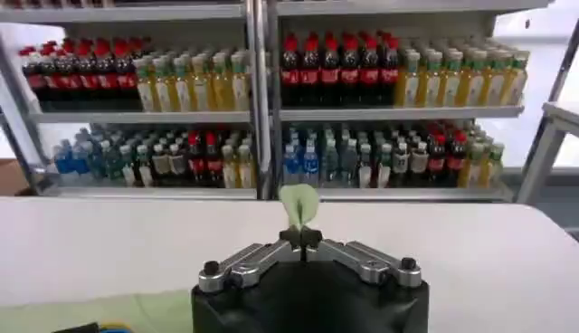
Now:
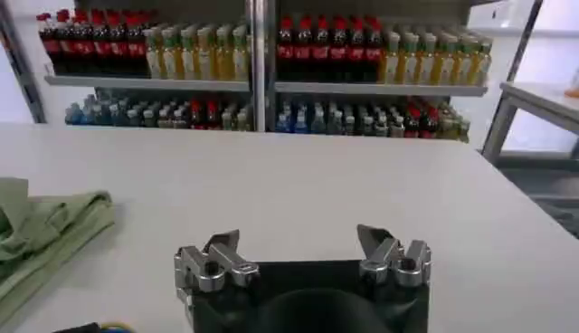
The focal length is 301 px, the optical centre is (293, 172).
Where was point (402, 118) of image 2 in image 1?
[424, 145]
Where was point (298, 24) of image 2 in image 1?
[303, 46]
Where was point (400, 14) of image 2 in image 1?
[416, 28]
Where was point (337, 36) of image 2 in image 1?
[349, 57]
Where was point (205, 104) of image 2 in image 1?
[204, 136]
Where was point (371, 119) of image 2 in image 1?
[389, 147]
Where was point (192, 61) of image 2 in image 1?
[187, 91]
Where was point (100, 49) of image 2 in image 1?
[88, 83]
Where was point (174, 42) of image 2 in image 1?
[167, 72]
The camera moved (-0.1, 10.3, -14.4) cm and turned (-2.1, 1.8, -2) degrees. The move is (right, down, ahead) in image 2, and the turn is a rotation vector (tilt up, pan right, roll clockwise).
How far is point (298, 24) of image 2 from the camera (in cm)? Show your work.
Same point in image 1: (303, 46)
Lens distortion: small
With the camera's turn undone = (303, 46) rotated by (2.1, -1.8, 2) degrees = (298, 33)
Parallax in y = 33 - 24 = 9 px, too small to triangulate
Depth ≈ 124.6 cm
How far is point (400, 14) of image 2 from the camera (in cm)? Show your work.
Same point in image 1: (416, 28)
Lens distortion: small
With the camera's turn undone = (416, 28) rotated by (2.1, -1.8, 2) degrees = (412, 20)
Parallax in x = 412 - 400 = 12 px
Pixels from centre = 412 - 293 = 119 px
Depth = (focal length · move right - pixels from centre · move ahead) / parallax = (301 · (-0.1) - 119 · (-14.4)) / 12 = (-30.1 - (-1713.6)) / 12 = 1683.5 / 12 = 140.3 cm
